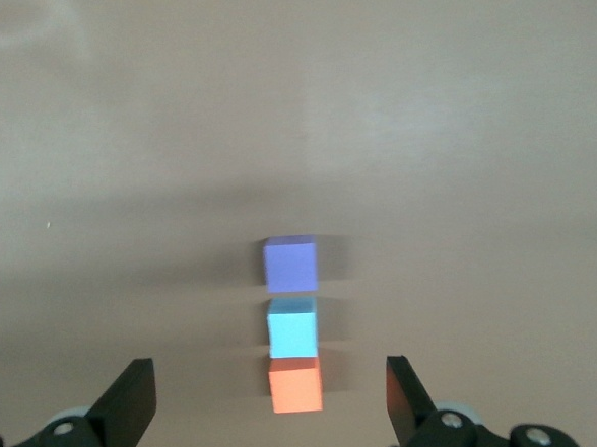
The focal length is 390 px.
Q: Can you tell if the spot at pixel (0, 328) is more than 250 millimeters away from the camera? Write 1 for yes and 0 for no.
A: 1
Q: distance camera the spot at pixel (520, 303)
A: 530 millimeters
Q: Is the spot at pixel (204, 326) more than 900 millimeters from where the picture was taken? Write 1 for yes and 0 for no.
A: 0
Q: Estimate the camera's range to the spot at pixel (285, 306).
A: 516 millimeters
